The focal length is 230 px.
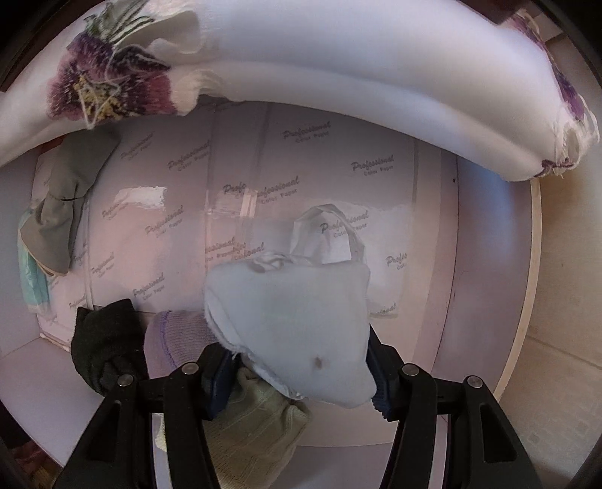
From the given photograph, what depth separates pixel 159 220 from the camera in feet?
0.568

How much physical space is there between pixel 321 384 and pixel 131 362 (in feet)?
0.586

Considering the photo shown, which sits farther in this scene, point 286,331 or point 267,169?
point 267,169

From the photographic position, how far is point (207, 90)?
0.225ft

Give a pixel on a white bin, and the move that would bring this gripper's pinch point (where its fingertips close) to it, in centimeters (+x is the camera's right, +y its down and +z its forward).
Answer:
[485,263], offset (15.7, -3.2, 1.9)

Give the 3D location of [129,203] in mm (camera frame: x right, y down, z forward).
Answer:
(-160, -52, 169)

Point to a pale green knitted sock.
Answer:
(256, 425)

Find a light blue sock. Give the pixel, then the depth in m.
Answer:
(294, 320), 0.082 m

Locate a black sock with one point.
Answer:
(102, 346)

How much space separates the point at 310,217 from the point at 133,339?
0.626 ft

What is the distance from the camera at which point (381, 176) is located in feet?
0.589

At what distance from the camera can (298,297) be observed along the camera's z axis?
0.085 m

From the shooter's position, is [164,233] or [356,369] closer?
[356,369]

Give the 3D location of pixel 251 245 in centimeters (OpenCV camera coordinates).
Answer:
(-3.8, -1.0, 18.0)

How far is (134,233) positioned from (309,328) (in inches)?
7.33

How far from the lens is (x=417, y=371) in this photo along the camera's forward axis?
0.234 feet

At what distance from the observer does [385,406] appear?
6.6cm

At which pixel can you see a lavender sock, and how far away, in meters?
[173, 339], 0.137 meters

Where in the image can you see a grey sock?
(64, 210)

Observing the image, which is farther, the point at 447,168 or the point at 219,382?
the point at 447,168

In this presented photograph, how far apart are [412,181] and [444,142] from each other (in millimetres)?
105

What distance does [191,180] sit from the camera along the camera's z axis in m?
0.172

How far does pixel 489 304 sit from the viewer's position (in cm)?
13.8
